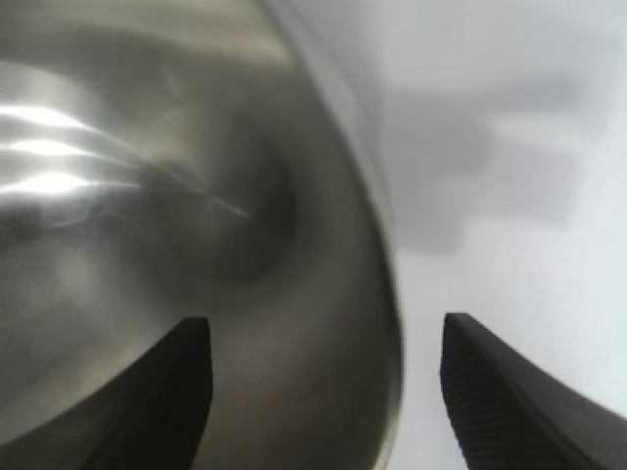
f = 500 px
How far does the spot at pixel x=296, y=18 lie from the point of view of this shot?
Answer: 0.195 metres
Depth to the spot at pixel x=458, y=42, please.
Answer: 0.180 metres
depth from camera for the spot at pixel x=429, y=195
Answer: 0.198 metres
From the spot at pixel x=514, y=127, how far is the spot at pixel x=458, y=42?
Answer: 0.036 metres
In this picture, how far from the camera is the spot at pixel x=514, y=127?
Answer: 0.181 metres
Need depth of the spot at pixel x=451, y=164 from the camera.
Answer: 0.192 metres
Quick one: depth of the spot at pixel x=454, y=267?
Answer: 0.203 metres
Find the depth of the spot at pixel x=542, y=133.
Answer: 0.179 metres
